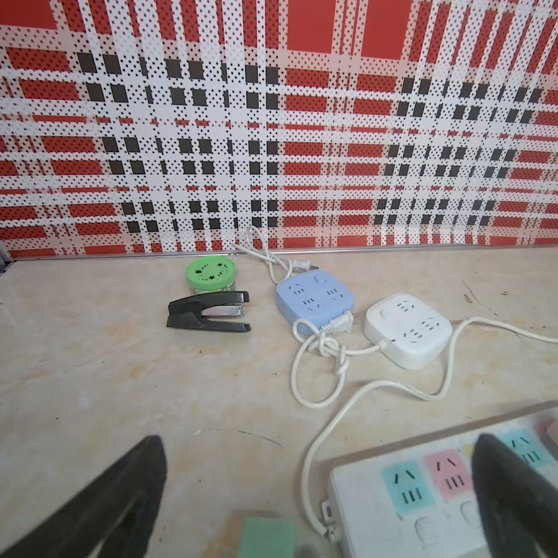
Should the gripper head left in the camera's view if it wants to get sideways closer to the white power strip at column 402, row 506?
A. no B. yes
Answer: A
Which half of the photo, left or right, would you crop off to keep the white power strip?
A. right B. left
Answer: B
